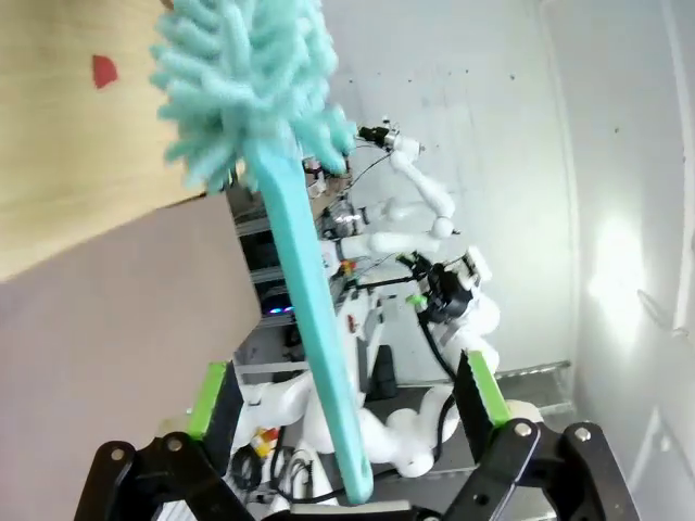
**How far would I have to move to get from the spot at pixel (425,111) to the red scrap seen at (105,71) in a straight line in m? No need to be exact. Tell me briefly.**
About 3.2 m apart.

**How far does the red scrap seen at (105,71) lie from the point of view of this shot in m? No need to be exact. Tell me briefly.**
Depth: 0.2 m.

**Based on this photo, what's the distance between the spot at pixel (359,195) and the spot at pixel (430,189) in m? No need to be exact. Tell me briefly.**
I'd say 1.2 m.

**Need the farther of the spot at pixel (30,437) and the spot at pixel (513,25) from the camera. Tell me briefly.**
Probably the spot at pixel (513,25).

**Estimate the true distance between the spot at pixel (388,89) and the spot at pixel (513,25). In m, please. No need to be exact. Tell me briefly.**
Somewhere around 1.2 m.

